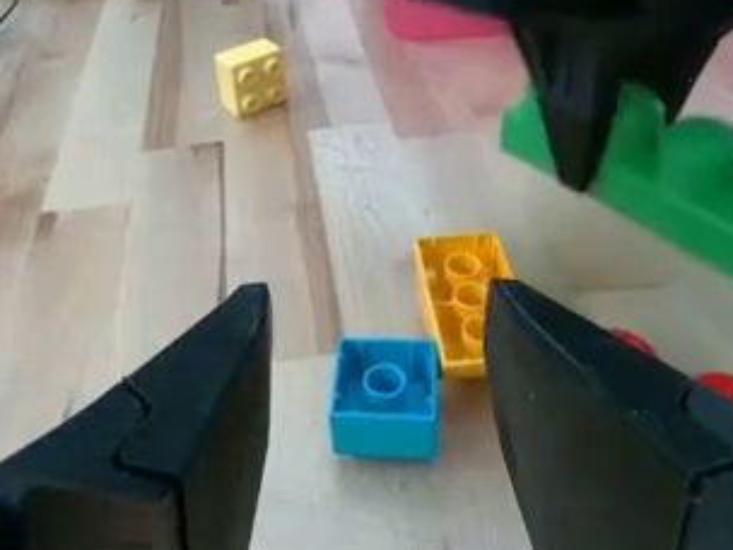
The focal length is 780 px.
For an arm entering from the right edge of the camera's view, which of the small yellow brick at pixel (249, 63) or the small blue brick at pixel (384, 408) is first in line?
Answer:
the small blue brick
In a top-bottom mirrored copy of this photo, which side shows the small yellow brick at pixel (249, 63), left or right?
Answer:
left
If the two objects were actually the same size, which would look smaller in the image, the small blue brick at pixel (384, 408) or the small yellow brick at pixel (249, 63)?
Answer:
the small yellow brick
